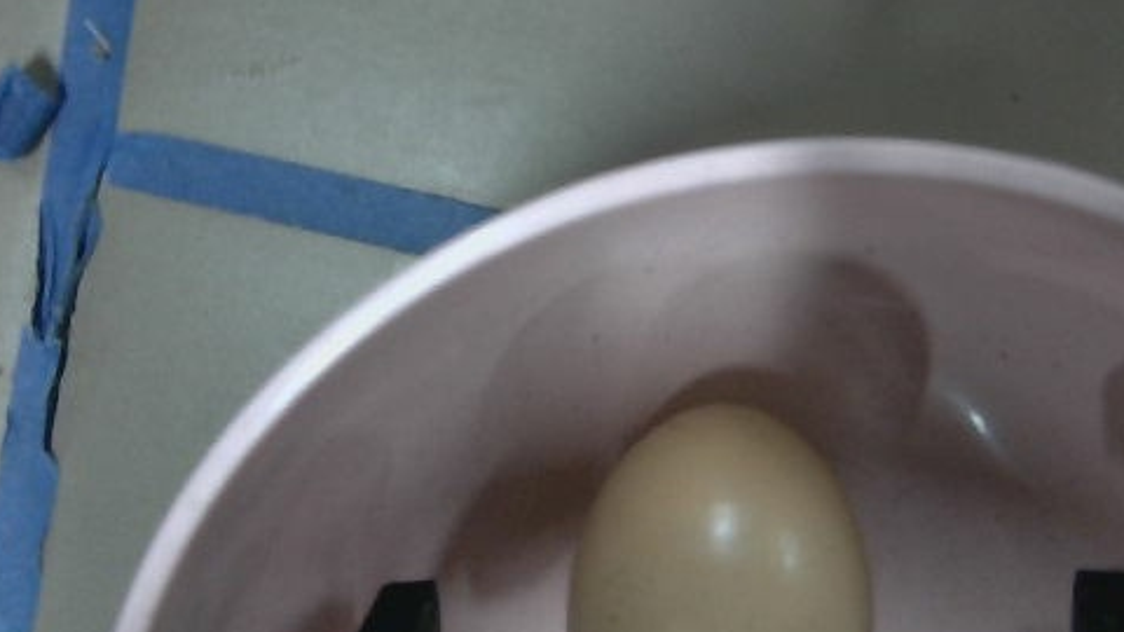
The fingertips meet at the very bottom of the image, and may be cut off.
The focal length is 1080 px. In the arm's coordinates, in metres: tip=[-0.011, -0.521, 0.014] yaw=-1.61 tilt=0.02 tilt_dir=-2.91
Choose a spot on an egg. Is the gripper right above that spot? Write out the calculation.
Egg: pixel (717, 581)
Where the gripper would land: (748, 610)
Error right in the picture ≈ -0.005 m
Error up in the picture ≈ 0.012 m
Picture right, in the arm's axes = (cos(yaw), sin(yaw)) = (cos(-1.61), sin(-1.61)) = (-0.039, -0.999)
Picture up, in the arm's axes = (-sin(yaw), cos(yaw)) = (0.999, -0.039)
Move = error right × picture right + error up × picture up = -0.005 × (-0.039, -0.999) + 0.012 × (0.999, -0.039) = (0.012, 0.005) m
New position = tip + move = (-0.011, -0.521) + (0.012, 0.005) = (0.001, -0.516) m
Length of the move = √(0.012² + 0.005²) = 0.013 m
Lined up (within 0.02 m)? 0.013 < 0.02, so yes
